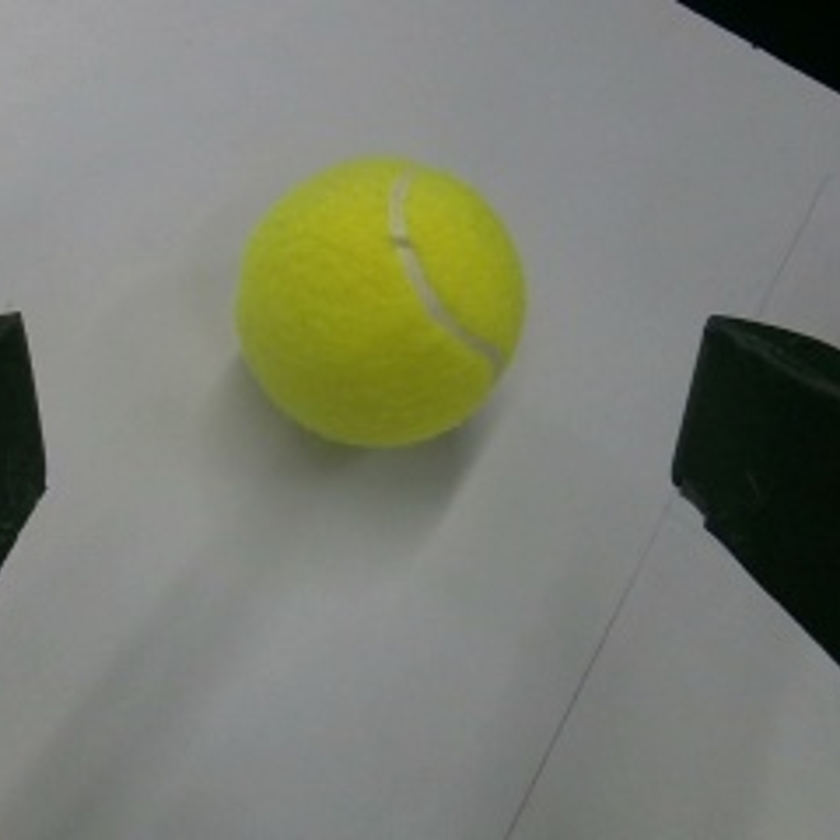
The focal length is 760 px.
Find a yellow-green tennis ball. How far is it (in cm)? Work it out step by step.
Position in the image: (379, 281)
Edges: (381, 159), (381, 446)
Size in pixels = 446 - 159 = 287 px
True size ≈ 6.1 cm
Depth = focal length × true size / size in pixels = 760 × 6.1 / 287 = 16.2 cm
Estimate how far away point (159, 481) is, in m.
0.182
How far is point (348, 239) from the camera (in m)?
0.151
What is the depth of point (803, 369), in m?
0.079
